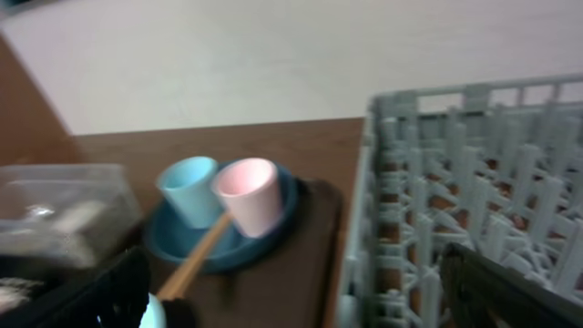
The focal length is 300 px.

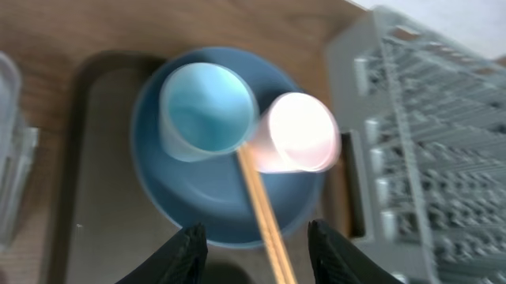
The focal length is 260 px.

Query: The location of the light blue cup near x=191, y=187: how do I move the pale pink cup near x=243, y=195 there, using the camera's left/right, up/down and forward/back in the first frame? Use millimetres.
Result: left by 72 mm, then up by 6 mm, then forward by 41 mm
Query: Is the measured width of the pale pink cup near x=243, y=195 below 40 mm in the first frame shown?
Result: no
